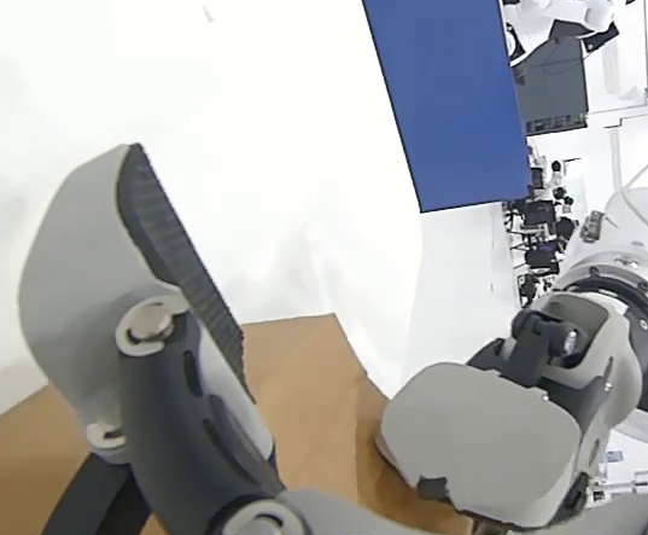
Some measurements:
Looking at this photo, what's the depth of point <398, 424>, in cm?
18.9 centimetres
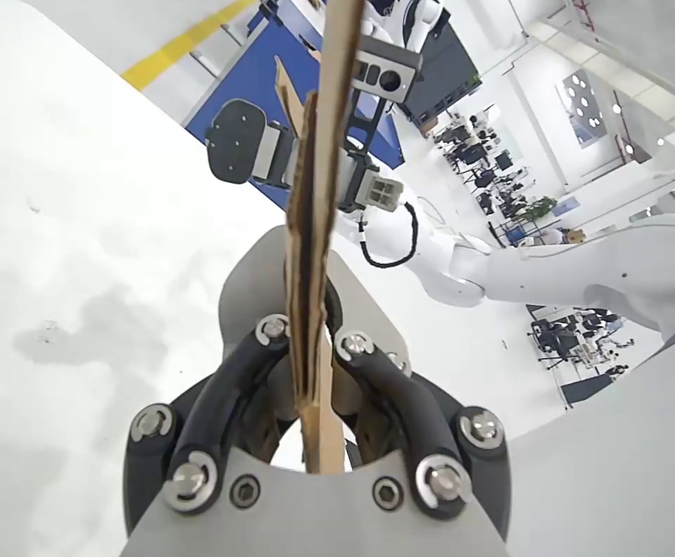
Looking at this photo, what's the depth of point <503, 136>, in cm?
632.7 centimetres
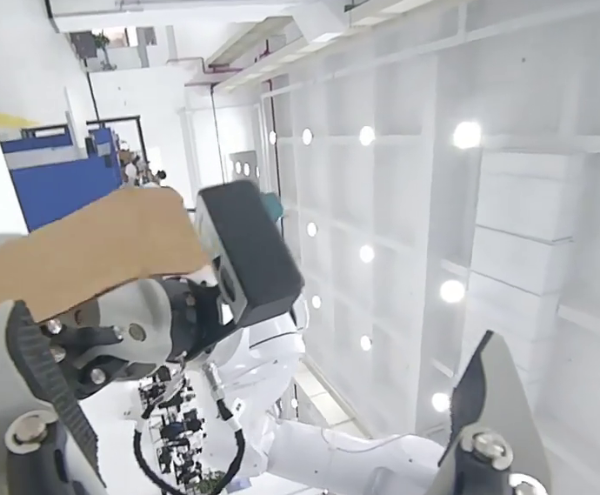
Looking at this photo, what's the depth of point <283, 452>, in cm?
54.8 centimetres
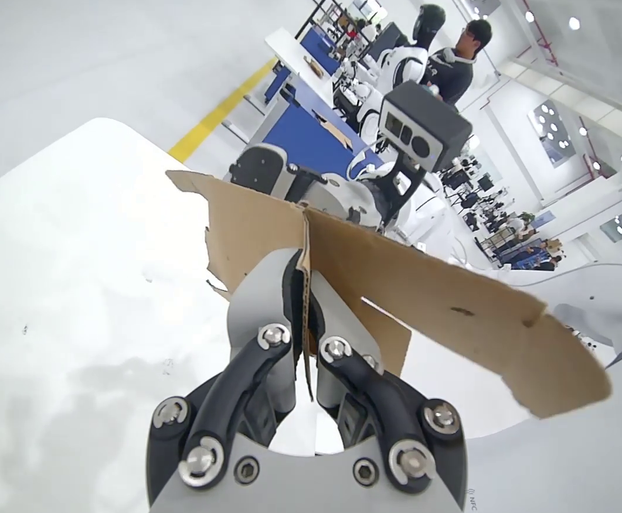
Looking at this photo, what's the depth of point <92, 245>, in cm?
38.8 centimetres
